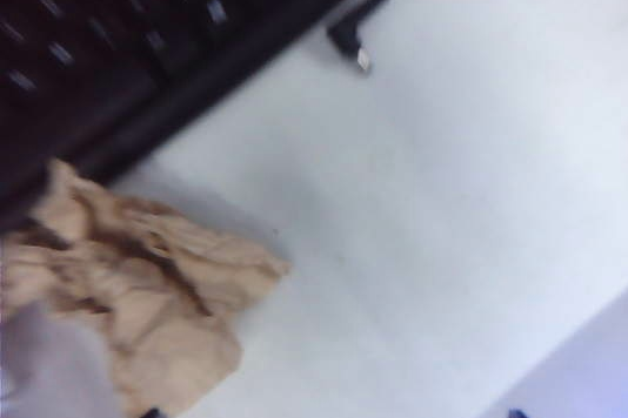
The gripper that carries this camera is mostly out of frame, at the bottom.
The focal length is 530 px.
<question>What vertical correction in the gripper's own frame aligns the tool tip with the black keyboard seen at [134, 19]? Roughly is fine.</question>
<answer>4 cm up.</answer>
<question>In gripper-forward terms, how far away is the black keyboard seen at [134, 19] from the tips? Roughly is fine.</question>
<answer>17 cm.</answer>
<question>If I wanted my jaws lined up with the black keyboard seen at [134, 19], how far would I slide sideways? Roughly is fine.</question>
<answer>10 cm to the left.</answer>
